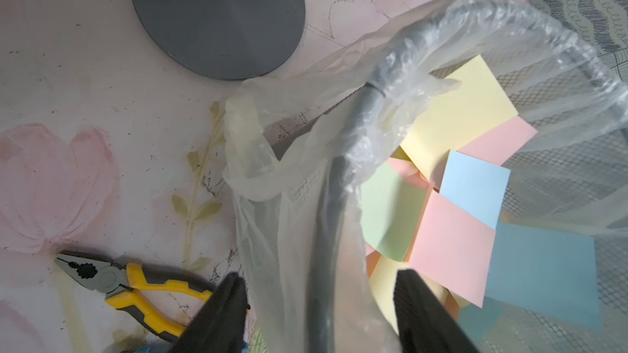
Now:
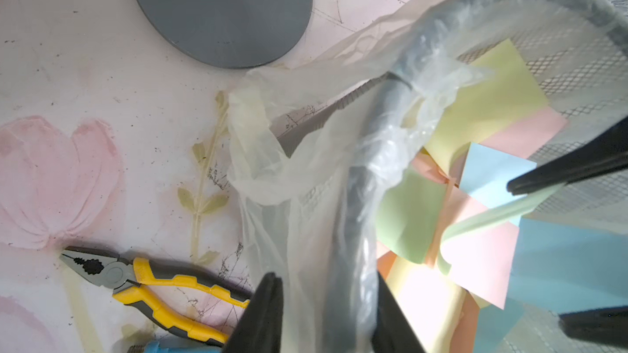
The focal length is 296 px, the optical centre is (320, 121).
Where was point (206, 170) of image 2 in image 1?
[200, 177]
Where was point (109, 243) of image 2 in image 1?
[103, 248]
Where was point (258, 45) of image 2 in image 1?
[252, 59]
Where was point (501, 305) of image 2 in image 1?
[479, 304]
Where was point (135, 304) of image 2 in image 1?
[127, 309]
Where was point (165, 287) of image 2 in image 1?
[157, 292]
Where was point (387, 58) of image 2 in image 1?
[365, 69]
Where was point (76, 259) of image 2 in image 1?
[70, 263]
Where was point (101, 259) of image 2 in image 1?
[95, 263]
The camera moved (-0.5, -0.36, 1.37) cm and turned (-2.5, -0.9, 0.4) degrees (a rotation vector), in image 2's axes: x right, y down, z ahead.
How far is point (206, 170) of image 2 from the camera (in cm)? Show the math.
In image 1: (200, 177)
Lens distortion: small
Corrected for the turn = (200, 177) rotated by (2.5, 0.9, -0.4) degrees = (207, 164)
Parallax in y = 164 - 170 = -6 px, too small to triangulate
Depth by eye ≈ 30.5 cm
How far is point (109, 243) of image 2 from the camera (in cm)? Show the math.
In image 1: (103, 248)
Lens distortion: small, but non-square pixels can throw off triangulation
Depth by eye ≈ 26.5 cm
